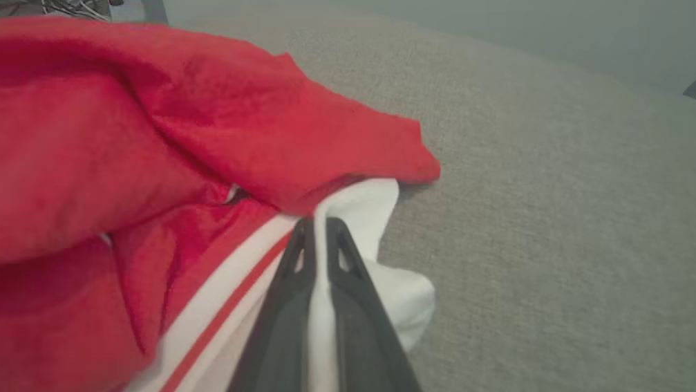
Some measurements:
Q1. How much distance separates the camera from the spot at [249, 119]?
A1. 0.129 metres.

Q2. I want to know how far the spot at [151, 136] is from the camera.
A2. 0.100 metres.

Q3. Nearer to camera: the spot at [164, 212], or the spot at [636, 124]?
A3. The spot at [164, 212].

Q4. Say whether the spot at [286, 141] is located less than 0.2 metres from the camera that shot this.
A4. Yes.

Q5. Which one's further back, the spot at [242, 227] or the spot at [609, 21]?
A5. The spot at [609, 21].

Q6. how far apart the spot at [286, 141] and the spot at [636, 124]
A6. 0.248 metres.

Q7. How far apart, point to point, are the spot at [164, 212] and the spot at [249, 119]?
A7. 0.048 metres.

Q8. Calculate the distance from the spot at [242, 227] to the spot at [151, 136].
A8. 0.041 metres.

